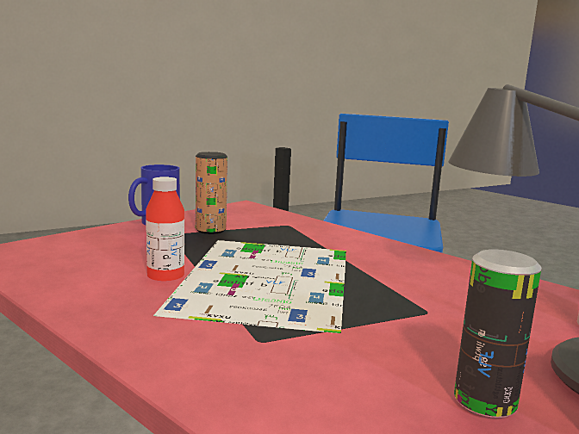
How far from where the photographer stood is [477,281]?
44.1 centimetres

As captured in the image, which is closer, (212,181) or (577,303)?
(577,303)

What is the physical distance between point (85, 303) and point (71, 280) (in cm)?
8.2

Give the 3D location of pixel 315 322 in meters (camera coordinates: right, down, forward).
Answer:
(0.030, 0.119, 0.621)

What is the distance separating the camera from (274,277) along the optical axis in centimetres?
75.1

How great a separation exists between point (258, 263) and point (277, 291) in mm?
106

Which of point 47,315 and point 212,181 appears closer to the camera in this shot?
point 47,315

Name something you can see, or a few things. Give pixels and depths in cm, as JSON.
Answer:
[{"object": "can", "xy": [211, 192], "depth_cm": 91.6}]

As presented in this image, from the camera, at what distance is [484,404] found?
45.2 centimetres

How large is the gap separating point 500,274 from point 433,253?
0.472m

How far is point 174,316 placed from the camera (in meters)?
0.620

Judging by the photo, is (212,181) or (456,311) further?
(212,181)

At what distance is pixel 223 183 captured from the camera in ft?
3.033

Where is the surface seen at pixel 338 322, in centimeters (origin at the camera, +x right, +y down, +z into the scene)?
(5.5, 11.9, 62.3)

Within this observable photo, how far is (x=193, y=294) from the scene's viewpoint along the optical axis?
68.1cm

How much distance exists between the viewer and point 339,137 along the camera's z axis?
2190mm

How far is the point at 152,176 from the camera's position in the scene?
944 mm

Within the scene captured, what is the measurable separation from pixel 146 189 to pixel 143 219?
5.7 cm
